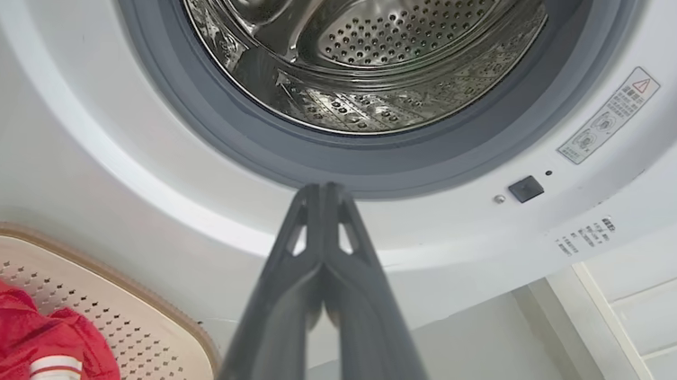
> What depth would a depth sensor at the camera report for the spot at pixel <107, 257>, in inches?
18 in
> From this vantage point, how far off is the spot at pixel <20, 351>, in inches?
15 in
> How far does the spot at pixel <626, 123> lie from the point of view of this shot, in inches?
13 in
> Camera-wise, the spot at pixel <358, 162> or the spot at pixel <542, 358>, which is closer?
the spot at pixel <358, 162>
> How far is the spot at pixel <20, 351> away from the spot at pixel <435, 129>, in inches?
17 in
